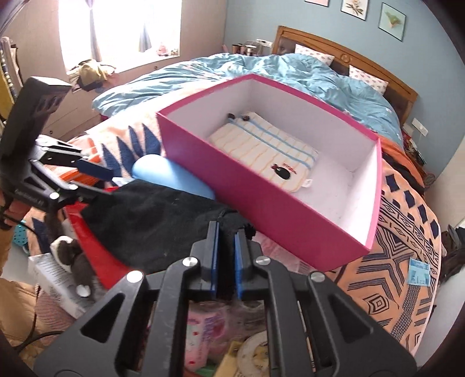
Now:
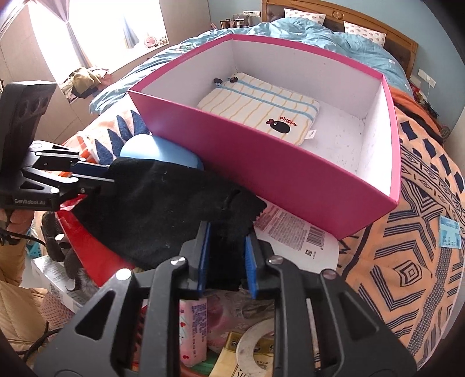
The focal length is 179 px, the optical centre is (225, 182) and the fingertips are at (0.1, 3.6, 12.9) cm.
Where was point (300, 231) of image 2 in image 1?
[292, 264]
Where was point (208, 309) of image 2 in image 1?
[214, 321]
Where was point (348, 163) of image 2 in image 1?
[334, 211]
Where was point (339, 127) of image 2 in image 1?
[331, 177]
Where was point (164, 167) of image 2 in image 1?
[176, 194]
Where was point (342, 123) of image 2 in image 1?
[334, 175]
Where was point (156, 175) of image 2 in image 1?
[167, 198]
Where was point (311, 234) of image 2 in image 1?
[301, 267]
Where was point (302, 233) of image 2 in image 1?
[294, 266]
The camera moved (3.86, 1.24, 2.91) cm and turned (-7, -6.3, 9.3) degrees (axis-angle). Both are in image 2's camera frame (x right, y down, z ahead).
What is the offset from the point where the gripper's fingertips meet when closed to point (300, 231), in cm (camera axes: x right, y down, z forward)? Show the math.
Same point in image 1: (292, 264)
Lens distortion: too large to triangulate
Estimated depth ≈ 13.8 cm
Right of the camera ≈ 6.4 cm
Down from the camera ≈ 4.2 cm
From the fingertips = (right, down, depth) - fingertips = (6.4, 4.2, 13.8) - (0.1, 3.6, 12.9) = (6.3, 0.6, 0.9) cm
Would closing now pinch that exact spot? no
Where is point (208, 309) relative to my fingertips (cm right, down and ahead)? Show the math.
Same point in image 1: (214, 321)
Lens distortion: too large to triangulate
Estimated depth ≈ 12.2 cm
Right of the camera ≈ -1.4 cm
Down from the camera ≈ 10.7 cm
From the fingertips = (right, down, depth) - fingertips = (-1.4, 10.7, 12.2) - (0.1, 3.6, 12.9) = (-1.5, 7.1, -0.7) cm
Would closing now pinch that exact spot? no
